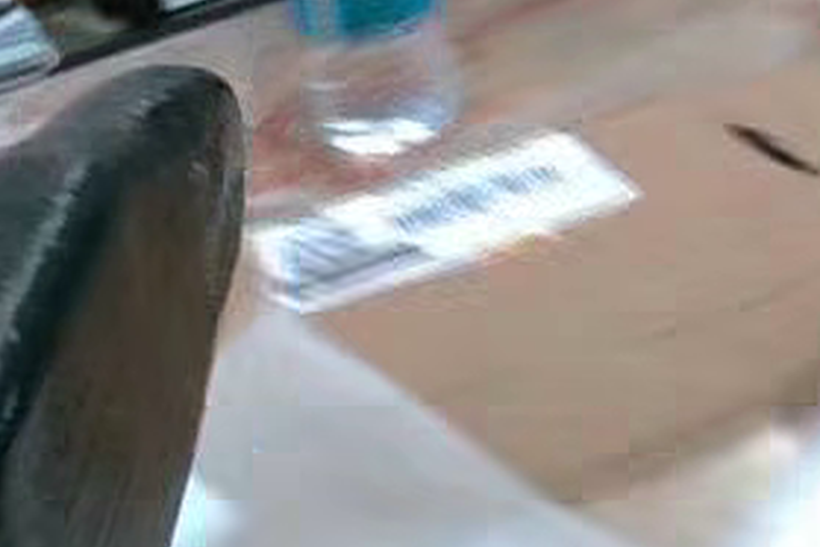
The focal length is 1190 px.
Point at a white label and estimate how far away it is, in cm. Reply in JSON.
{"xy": [451, 216], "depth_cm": 32.4}
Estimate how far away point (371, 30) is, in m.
0.402
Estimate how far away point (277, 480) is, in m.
0.235
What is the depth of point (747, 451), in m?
0.232
